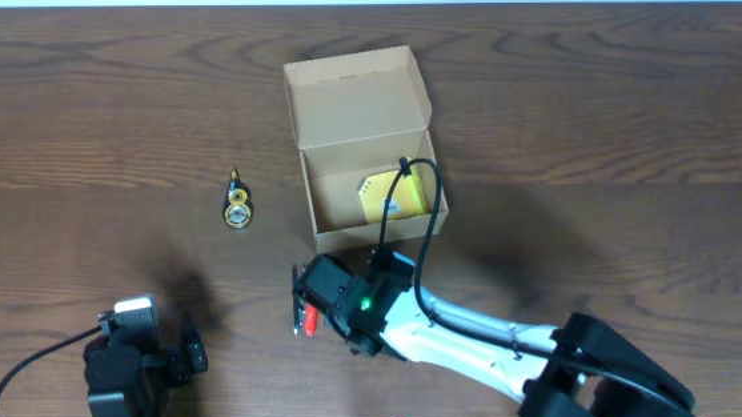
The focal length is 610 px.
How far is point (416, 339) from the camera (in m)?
0.559
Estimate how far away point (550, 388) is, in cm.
43.5
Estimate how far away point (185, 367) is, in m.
0.739
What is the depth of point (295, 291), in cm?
70.2
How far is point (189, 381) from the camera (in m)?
0.753
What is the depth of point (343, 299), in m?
0.673
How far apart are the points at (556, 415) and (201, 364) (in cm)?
47.3
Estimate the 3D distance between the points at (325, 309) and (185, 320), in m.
0.198
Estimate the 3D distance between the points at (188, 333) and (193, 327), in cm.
1.0
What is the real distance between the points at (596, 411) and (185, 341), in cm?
47.9
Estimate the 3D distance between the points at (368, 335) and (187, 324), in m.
0.265
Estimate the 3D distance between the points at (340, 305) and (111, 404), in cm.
25.1
